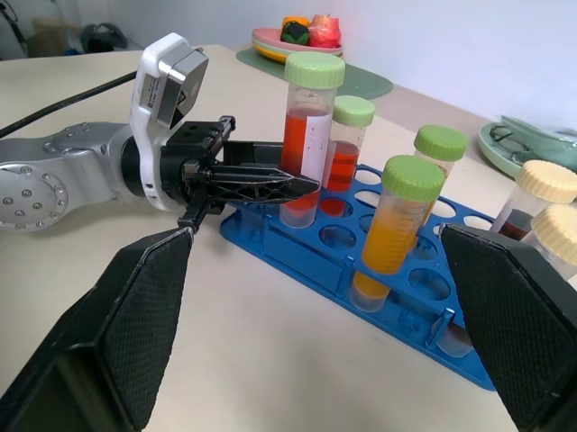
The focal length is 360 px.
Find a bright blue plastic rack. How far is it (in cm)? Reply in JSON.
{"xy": [319, 256], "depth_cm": 26.6}
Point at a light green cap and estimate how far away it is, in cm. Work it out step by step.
Location: (317, 71)
Edge pixels: (285, 67), (344, 73)
Span in the image = √((344 − 285)² + (73 − 67)²) = 59 px
Real span ≈ 3.5 cm
Distance = focal length × real span / span in the image = 360 × 3.5 / 59 = 21.4 cm
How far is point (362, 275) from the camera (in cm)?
25.5
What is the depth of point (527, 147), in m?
0.561
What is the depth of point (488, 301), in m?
0.078
